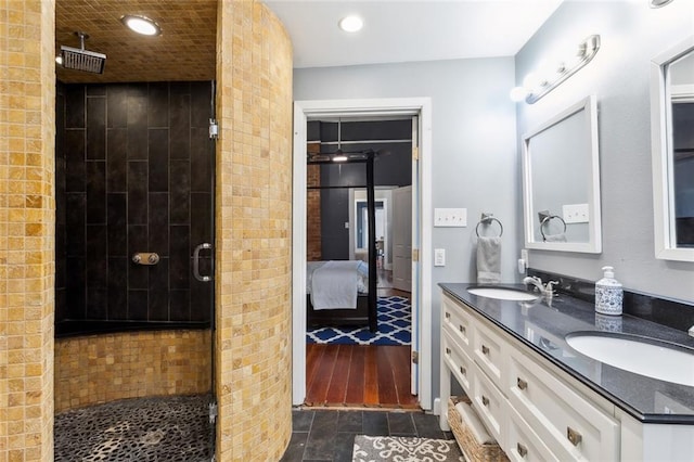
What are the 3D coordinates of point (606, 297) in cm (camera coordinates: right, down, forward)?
(104, 27, 117)

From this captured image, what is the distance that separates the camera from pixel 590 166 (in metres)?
1.37

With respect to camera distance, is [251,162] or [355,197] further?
[355,197]

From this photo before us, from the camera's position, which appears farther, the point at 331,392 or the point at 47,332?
the point at 331,392

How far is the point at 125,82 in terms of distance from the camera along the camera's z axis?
222cm

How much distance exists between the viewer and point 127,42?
1763mm

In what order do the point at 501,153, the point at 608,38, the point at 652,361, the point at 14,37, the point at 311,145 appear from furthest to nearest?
the point at 311,145 → the point at 501,153 → the point at 608,38 → the point at 14,37 → the point at 652,361

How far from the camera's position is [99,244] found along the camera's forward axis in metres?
2.25

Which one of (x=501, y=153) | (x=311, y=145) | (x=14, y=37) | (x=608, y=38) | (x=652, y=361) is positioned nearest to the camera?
(x=652, y=361)

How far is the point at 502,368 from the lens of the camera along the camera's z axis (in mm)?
1095

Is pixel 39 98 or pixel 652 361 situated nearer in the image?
pixel 652 361

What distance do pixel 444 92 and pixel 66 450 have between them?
313 cm

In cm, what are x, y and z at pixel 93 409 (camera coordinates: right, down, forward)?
(-170, 120, 196)

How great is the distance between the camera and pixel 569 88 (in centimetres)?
154

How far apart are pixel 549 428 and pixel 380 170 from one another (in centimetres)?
538

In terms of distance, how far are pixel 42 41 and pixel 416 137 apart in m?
1.94

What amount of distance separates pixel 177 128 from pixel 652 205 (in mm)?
2801

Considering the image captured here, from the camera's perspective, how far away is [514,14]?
64.0 inches

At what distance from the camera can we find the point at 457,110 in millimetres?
2016

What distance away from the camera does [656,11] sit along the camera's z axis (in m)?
1.09

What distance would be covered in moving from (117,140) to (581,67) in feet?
9.94

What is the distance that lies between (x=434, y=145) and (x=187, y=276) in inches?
82.1

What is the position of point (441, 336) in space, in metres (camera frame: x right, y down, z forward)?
(0.59, 0.66, 1.83)
